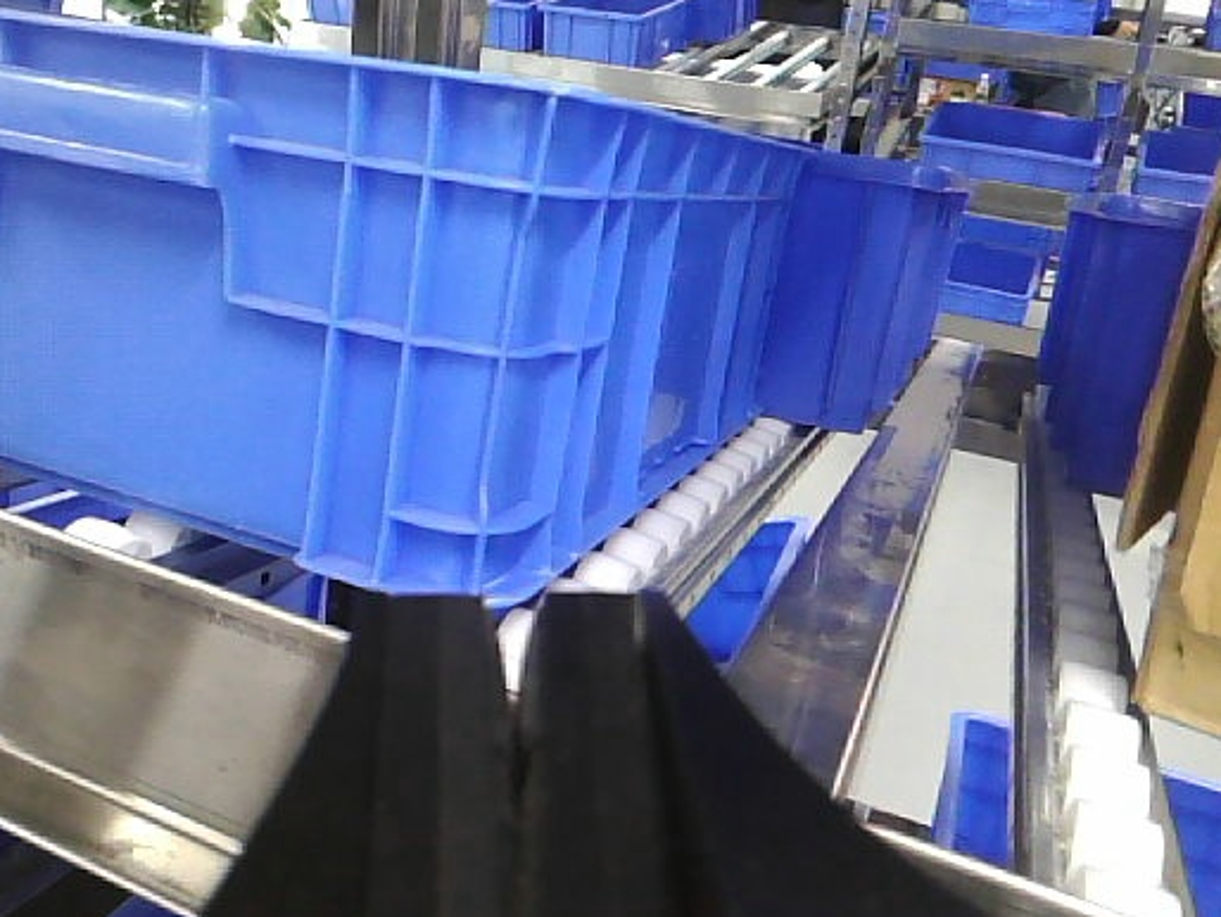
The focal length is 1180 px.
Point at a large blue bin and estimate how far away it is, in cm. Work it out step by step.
Location: (1127, 243)
Endpoints: (1066, 462), (1139, 198)
Apparent span = √((1139 − 1066)² + (462 − 198)²) = 274 px
Actual span ≈ 16.0 cm
Depth = focal length × actual span ÷ apparent span = 1180 × 16.0 ÷ 274 = 68.9 cm
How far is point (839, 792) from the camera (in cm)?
29.6
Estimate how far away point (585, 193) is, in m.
0.369
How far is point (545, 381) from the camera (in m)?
0.394
